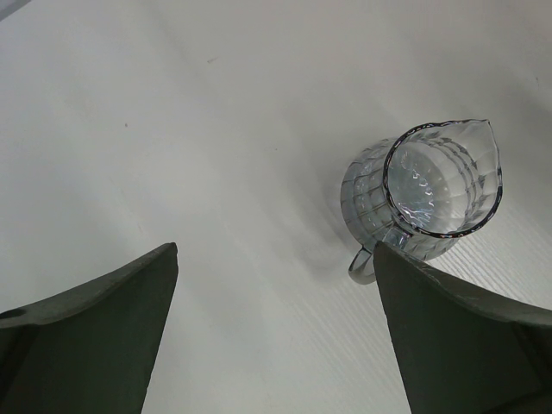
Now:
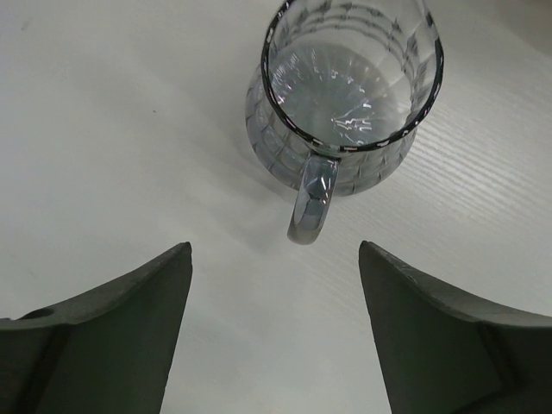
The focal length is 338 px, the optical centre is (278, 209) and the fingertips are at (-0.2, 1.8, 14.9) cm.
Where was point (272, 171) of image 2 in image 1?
[348, 223]
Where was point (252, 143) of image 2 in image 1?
[341, 199]
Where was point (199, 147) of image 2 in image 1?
[299, 186]
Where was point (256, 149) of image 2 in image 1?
[343, 205]
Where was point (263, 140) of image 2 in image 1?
[354, 201]
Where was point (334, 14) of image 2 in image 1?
[435, 140]
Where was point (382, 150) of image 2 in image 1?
[438, 240]
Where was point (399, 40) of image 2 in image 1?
[472, 173]
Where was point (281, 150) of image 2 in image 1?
[367, 213]
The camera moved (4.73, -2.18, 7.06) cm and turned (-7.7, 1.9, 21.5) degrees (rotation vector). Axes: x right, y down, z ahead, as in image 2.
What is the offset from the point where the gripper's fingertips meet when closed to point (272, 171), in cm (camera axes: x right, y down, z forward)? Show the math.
In image 1: (348, 223)
Lens distortion: small
Corrected for the turn = (348, 223) rotated by (7.7, -1.9, -21.5) degrees = (329, 154)
Disparity in x = 329 - 272 = 57 px
Pixels from centre = 329 - 278 = 51 px
Depth = (focal length * move right - pixels from centre * move ahead) / disparity = (338 * 4.73 - 51 * 7.06) / 57 = (1598.74 - 360.06) / 57 = 1238.68 / 57 = 21.7 cm
Right of the camera = (x - centre x) * depth / focal length = (272 - 278) * 21.7 / 338 = -0.4 cm
Down from the camera = (y - centre y) * depth / focal length = (171 - 209) * 21.7 / 338 = -2.4 cm
From the fingertips = (right, down, depth) - fingertips = (-0.4, -2.4, 21.7) - (-0.2, 1.8, 14.9) = (-0.2, -4.2, 6.8) cm
Would closing now pinch that exact spot? no
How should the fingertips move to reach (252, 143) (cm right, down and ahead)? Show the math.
In image 1: (341, 199)
Lens distortion: small
Corrected for the turn = (341, 199) rotated by (7.7, -1.9, -21.5) degrees = (314, 134)
Disparity in x = 314 - 252 = 62 px
Pixels from centre = 314 - 278 = 36 px
Depth = (focal length * move right - pixels from centre * move ahead) / disparity = (338 * 4.73 - 36 * 7.06) / 62 = (1598.74 - 254.16) / 62 = 1344.58 / 62 = 21.7 cm
Right of the camera = (x - centre x) * depth / focal length = (252 - 278) * 21.7 / 338 = -1.7 cm
Down from the camera = (y - centre y) * depth / focal length = (143 - 209) * 21.7 / 338 = -4.2 cm
From the fingertips = (right, down, depth) - fingertips = (-1.7, -4.2, 21.7) - (-0.2, 1.8, 14.9) = (-1.5, -6.0, 6.8) cm
Would closing now pinch that exact spot? no
